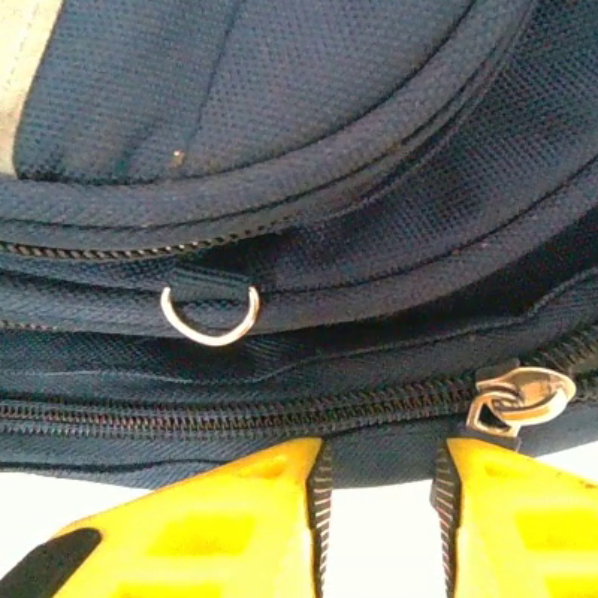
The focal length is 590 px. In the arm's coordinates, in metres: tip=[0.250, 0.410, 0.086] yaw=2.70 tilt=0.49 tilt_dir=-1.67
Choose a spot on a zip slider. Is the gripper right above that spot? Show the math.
Zip slider: pixel (519, 395)
Spot straight below the gripper: (390, 458)
Gap right in the image ≈ 0.021 m
Gap up in the image ≈ 0.012 m
Image right, in the arm's axes = (cos(yaw), sin(yaw)) = (cos(2.70), sin(2.70)) = (-0.904, 0.427)
Image up, in the arm's axes = (-sin(yaw), cos(yaw)) = (-0.427, -0.904)
Move = gap right × image right + gap up × image up = 0.021 × (-0.904, 0.427) + 0.012 × (-0.427, -0.904) = (-0.024, -0.002) m
Target = tip + move = (0.250, 0.410) + (-0.024, -0.002) = (0.226, 0.408) m
Distance to move = √((-0.024)² + (-0.002)²) = 0.024 m
Lined up (within 0.02 m)? 0.024 ≥ 0.02, so no
